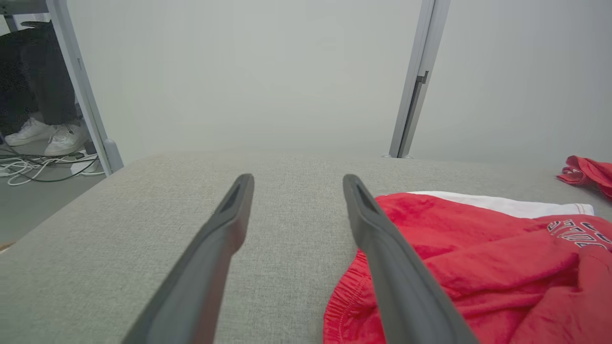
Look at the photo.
Measured from the camera, the garment at (477, 267) is 19.0 centimeters away.
The distance from the camera to the spot at pixel (311, 136) comes out to 76.3 centimeters.
Straight-line distance, the spot at pixel (311, 136) to the garment at (477, 267): 61.3 centimeters.
Seen from the camera, the spot at pixel (191, 163) lies at a depth of 43.6 centimeters.
The distance of the spot at pixel (276, 148) from the spot at pixel (355, 198) is about 71.0 centimeters.
In this photo, of the spot at pixel (355, 198) and the spot at pixel (276, 148), the one closer to the camera is the spot at pixel (355, 198).
